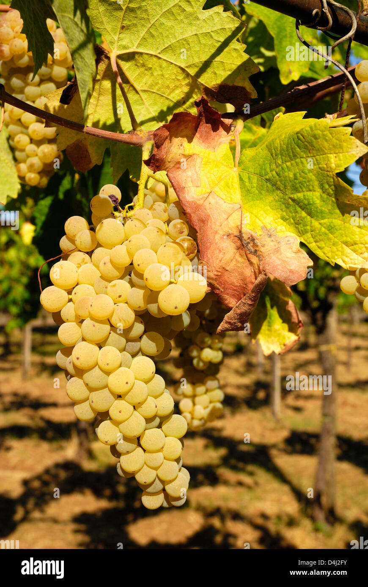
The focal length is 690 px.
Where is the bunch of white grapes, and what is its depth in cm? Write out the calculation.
Location: (129, 330)
Edges: (115, 186), (146, 506)
Span in the image = √((146 - 115)² + (506 - 186)²) = 321 px
Actual span ≈ 17.4 cm
Distance from the camera = focal length × actual span / span in the image = 690 × 17.4 / 321 = 37.4 cm
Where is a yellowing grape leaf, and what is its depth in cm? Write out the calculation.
Location: (221, 211)
Edges: (174, 114), (260, 290)
Span in the image = √((260 - 174)² + (290 - 114)²) = 196 px
Actual span ≈ 10.4 cm
Distance from the camera = focal length × actual span / span in the image = 690 × 10.4 / 196 = 36.6 cm
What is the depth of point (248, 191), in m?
0.38
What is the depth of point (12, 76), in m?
0.53
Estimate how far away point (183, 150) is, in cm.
37.4
